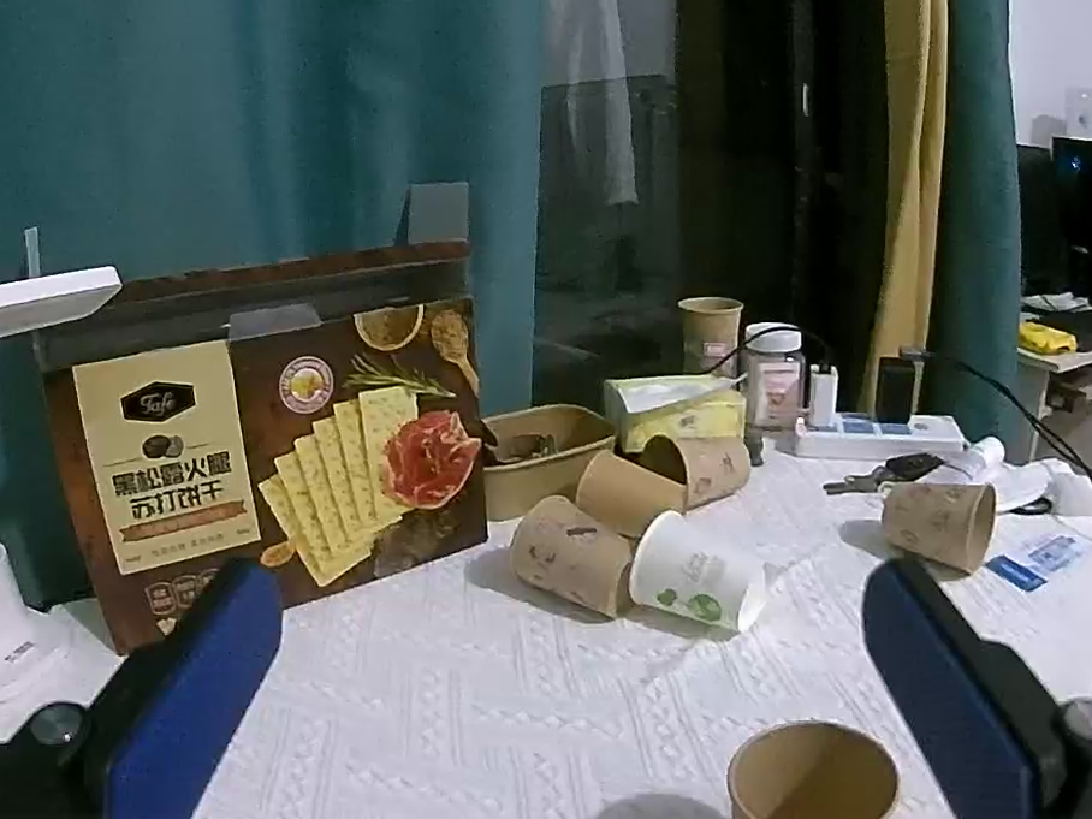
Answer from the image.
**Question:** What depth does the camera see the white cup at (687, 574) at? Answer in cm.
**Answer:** 47.8 cm

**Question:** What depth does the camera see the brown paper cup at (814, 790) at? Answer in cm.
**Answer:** 28.8 cm

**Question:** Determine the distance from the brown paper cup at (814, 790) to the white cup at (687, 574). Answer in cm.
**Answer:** 20.1 cm

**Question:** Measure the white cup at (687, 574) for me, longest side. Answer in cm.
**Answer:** 9.4 cm

